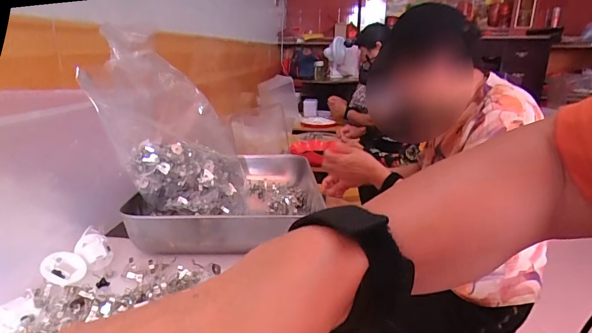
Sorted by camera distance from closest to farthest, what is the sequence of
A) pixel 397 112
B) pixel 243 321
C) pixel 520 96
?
pixel 243 321
pixel 520 96
pixel 397 112

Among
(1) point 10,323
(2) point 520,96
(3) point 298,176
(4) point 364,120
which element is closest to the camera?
(1) point 10,323

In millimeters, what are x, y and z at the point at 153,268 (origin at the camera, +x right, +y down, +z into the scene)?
(-125, 89, 337)

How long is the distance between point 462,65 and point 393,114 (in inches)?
23.46

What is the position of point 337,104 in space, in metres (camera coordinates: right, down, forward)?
(0.272, -0.407, 2.527)

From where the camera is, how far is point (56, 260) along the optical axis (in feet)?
1.041

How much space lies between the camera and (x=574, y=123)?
239mm

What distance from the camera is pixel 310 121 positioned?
2565mm

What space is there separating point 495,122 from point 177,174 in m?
0.678

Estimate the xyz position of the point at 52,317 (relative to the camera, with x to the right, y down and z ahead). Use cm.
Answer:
(-17.5, 10.8, 27.4)

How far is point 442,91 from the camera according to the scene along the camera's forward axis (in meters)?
0.969

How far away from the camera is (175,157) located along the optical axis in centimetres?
37.0

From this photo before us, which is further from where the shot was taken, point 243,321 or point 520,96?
point 520,96

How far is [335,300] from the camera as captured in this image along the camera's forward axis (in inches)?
5.63

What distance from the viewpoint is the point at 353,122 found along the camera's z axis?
252.0cm

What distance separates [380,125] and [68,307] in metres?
1.569

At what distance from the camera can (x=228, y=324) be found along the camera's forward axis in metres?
0.123

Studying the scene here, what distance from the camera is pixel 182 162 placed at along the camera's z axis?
373 mm

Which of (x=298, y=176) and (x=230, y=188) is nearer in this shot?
(x=230, y=188)

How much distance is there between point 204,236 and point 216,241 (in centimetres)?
1.3

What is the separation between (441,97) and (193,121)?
748 mm

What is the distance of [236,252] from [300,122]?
2166mm

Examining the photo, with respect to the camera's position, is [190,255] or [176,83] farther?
[176,83]
